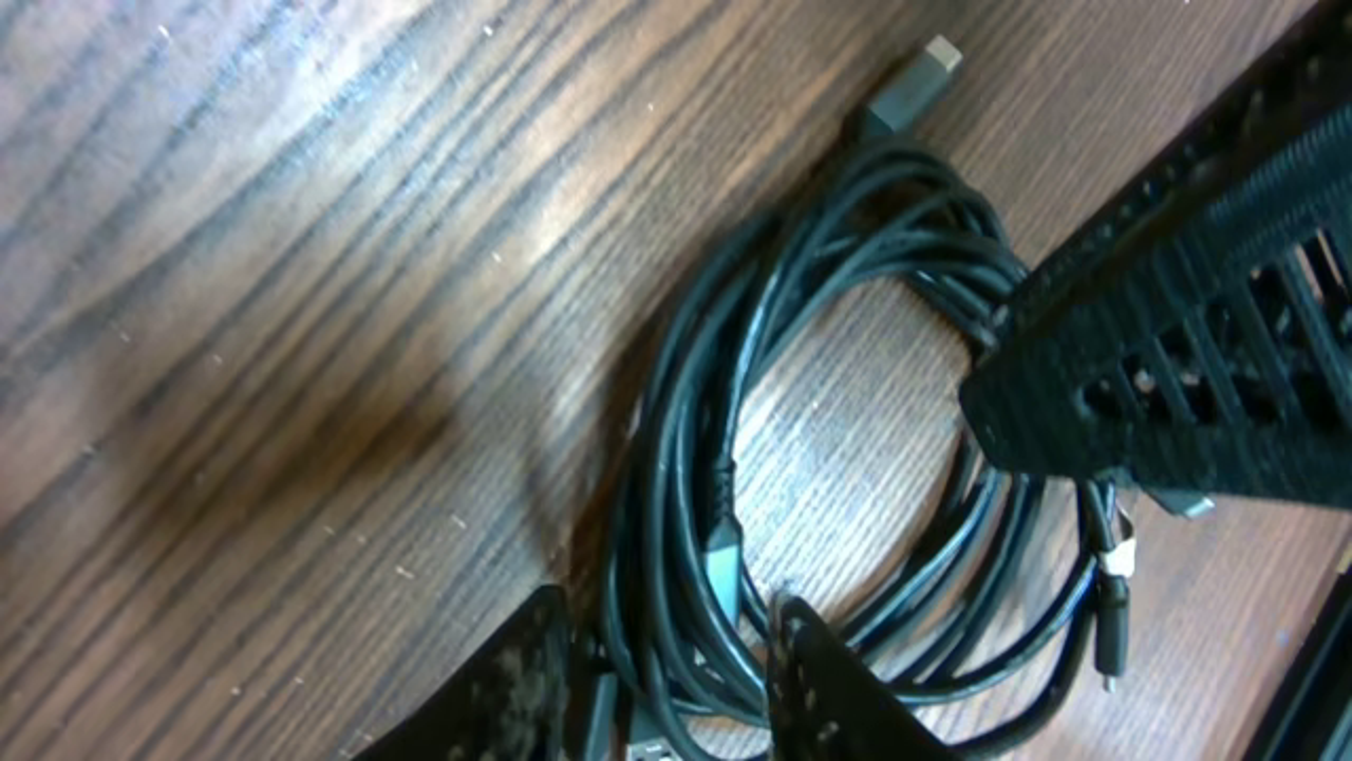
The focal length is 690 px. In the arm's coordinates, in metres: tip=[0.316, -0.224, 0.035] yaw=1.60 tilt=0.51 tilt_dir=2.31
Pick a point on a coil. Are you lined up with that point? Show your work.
Coil: pixel (708, 425)
Going straight down, the gripper lands at: (586, 525)
Offset right in the image ~ 0.020 m
Offset up in the image ~ 0.020 m
Image right, in the arm's axes = (cos(yaw), sin(yaw)) = (cos(1.60), sin(1.60)) = (-0.029, 1.000)
Image up, in the arm's axes = (-sin(yaw), cos(yaw)) = (-1.000, -0.029)
Move = offset right * image right + offset up * image up = 0.020 * (-0.029, 1.000) + 0.020 * (-1.000, -0.029) = (-0.021, 0.019) m
Goal = tip + move = (0.316, -0.224) + (-0.021, 0.019) = (0.295, -0.205) m
Distance to move = sqrt((-0.021)**2 + 0.019**2) = 0.028 m
Lined up (within 0.02 m)? 0.028 >= 0.02, so no
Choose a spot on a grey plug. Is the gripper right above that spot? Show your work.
Grey plug: pixel (913, 91)
Going straight down, the gripper lands at: (586, 525)
Offset right in the image ~ 0.073 m
Offset up in the image ~ 0.089 m
Image right, in the arm's axes = (cos(yaw), sin(yaw)) = (cos(1.60), sin(1.60)) = (-0.029, 1.000)
Image up, in the arm's axes = (-sin(yaw), cos(yaw)) = (-1.000, -0.029)
Move = offset right * image right + offset up * image up = 0.073 * (-0.029, 1.000) + 0.089 * (-1.000, -0.029) = (-0.091, 0.070) m
Goal = tip + move = (0.316, -0.224) + (-0.091, 0.070) = (0.225, -0.154) m
Distance to move = sqrt((-0.091)**2 + 0.070**2) = 0.115 m
Lined up (within 0.02 m)? 0.115 >= 0.02, so no
